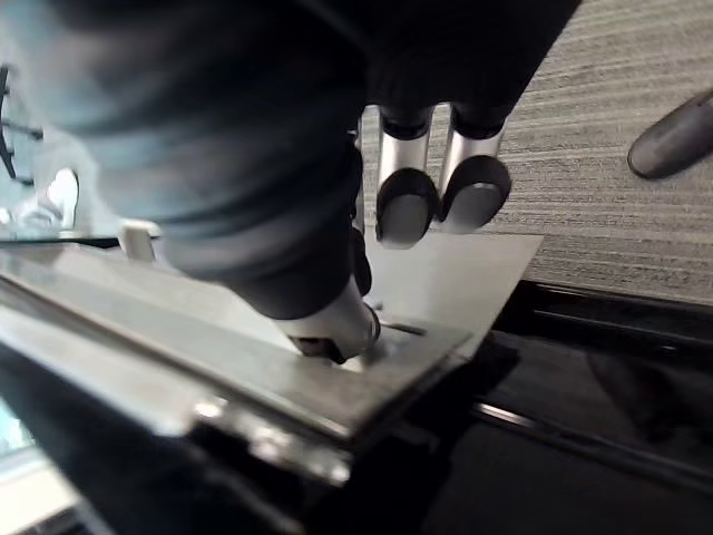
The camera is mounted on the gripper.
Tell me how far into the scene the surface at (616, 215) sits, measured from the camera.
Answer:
19.2 inches
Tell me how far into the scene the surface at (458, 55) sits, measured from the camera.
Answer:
2.5 inches
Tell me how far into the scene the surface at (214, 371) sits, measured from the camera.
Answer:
4.1 inches
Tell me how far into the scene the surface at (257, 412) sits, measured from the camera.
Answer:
3.6 inches
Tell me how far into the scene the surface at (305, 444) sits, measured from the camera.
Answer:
3.3 inches
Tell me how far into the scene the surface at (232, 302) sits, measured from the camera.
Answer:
5.7 inches
